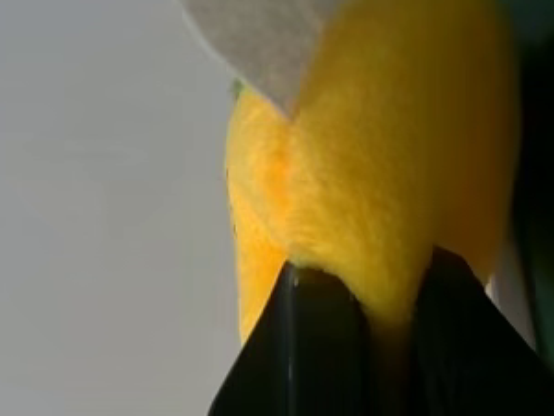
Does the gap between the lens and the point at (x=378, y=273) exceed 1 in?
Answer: yep
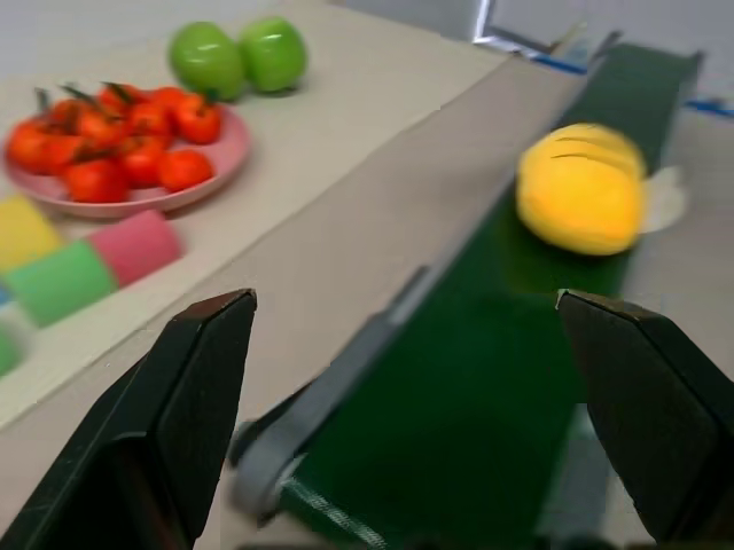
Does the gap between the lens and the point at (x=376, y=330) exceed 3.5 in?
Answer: yep
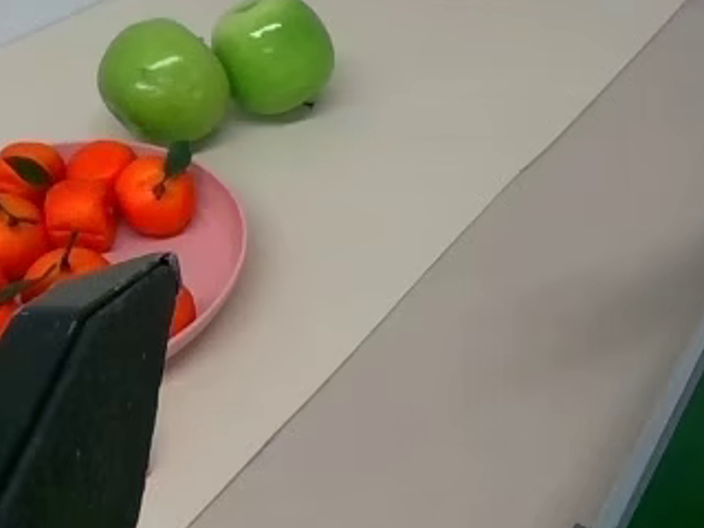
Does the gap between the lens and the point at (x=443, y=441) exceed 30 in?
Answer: nope
